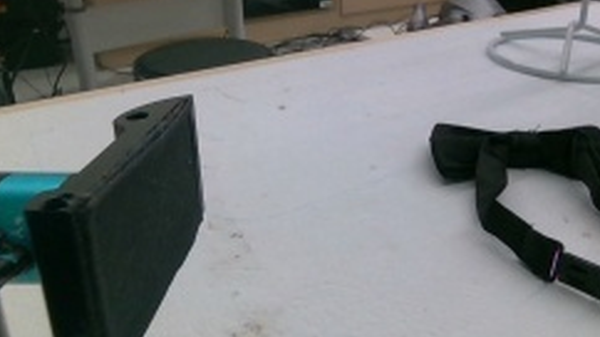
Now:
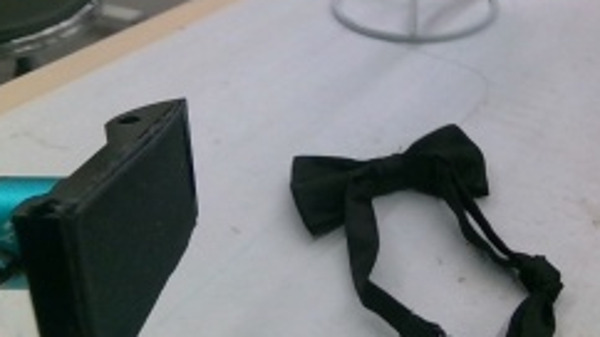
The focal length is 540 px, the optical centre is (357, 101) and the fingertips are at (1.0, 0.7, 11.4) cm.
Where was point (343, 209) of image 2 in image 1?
[475, 161]
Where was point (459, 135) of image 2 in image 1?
out of view
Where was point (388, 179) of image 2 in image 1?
[523, 152]
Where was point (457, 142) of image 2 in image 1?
[598, 139]
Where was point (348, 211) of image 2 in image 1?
[479, 161]
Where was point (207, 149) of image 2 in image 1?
[359, 119]
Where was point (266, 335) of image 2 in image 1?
[388, 233]
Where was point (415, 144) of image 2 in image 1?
[553, 131]
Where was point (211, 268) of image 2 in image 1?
[348, 185]
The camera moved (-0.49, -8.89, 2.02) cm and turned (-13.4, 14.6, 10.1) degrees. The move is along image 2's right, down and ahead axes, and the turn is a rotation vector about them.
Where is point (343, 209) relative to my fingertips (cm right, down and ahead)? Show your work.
Match in image 1: (475, 161)
Lens distortion: small
Without the rotation = (475, 161) rotated by (13.4, -14.6, -10.1) degrees = (333, 25)
Shift in y = 25 - 209 = -184 px
Pixels from centre = 25 - 101 = -76 px
Depth = (focal length * move down - pixels from centre * move ahead) / shift = (540 * (-8.89) - (-76) * 2.02) / (-184) = (-4800.6 - (-153.52)) / (-184) = -4647.08 / (-184) = 25.3 cm
Right of the camera = (x - centre x) * depth / focal length = (343 - 357) * 25.3 / 540 = -0.7 cm
Down from the camera = (y - centre y) * depth / focal length = (209 - 101) * 25.3 / 540 = 5.1 cm
From the fingertips = (right, down, depth) - fingertips = (-0.7, 5.1, 25.3) - (1.0, 0.7, 11.4) = (-1.7, 4.4, 13.9) cm
Is that point where the fingertips would close? no
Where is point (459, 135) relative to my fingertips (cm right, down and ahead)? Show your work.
Match in image 1: out of view, so can't triangulate
Depth by eye: about 29.2 cm
Right of the camera = (x - centre x) * depth / focal length = (459 - 357) * 29.2 / 540 = 5.5 cm
Down from the camera = (y - centre y) * depth / focal length = (135 - 101) * 29.2 / 540 = 1.8 cm
From the fingertips = (right, down, depth) - fingertips = (5.5, 1.8, 29.2) - (1.0, 0.7, 11.4) = (4.5, 1.1, 17.8) cm
Is that point where the fingertips would close? no
